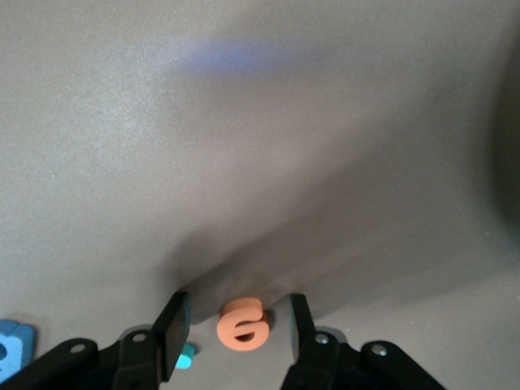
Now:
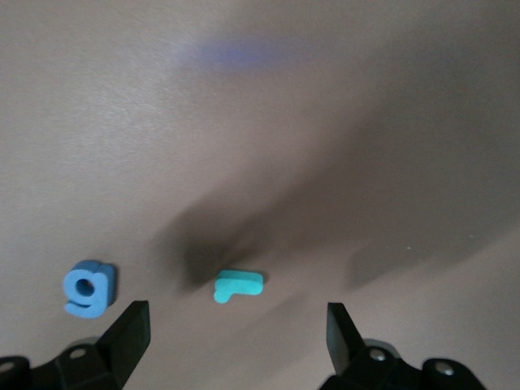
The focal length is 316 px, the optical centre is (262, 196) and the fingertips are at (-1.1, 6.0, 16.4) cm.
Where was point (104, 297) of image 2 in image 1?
[17, 362]
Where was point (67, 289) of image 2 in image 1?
out of view
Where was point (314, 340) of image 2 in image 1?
out of view
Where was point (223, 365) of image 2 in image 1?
out of view
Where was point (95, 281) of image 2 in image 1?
[7, 345]
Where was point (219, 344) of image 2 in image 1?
out of view
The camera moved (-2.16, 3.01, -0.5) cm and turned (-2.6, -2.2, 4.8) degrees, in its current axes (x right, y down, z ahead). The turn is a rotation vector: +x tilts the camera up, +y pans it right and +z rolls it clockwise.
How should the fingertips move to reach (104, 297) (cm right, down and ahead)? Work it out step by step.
In image 1: (17, 362)
Lens distortion: small
Without the rotation = (17, 362) rotated by (2.6, 2.2, -4.8) degrees = (54, 358)
Parallax in y = 358 - 297 = 61 px
Pixels from centre = 358 - 196 = 162 px
Depth = (focal length × move down - pixels from centre × move ahead) / parallax = (316 × 3.01 - 162 × (-0.5)) / 61 = (951.16 - (-81)) / 61 = 1032.16 / 61 = 16.9 cm
Right of the camera = (x - centre x) × depth / focal length = (104 - 262) × 16.9 / 316 = -8.4 cm
Down from the camera = (y - centre y) × depth / focal length = (297 - 196) × 16.9 / 316 = 5.4 cm
Offset = (right, down, depth) - fingertips = (-8.4, 5.4, 16.9) - (-1.1, 6.0, 16.4) = (-7.3, -0.6, 0.5) cm
Between the fingers? no
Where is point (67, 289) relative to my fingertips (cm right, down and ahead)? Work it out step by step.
In image 1: out of view, so can't triangulate
Estimated depth ≈ 17.1 cm
Right of the camera ≈ -10.7 cm
Down from the camera ≈ 5.1 cm
Offset = (right, down, depth) - fingertips = (-10.7, 5.1, 17.1) - (-1.1, 6.0, 16.4) = (-9.6, -0.9, 0.7) cm
Between the fingers? no
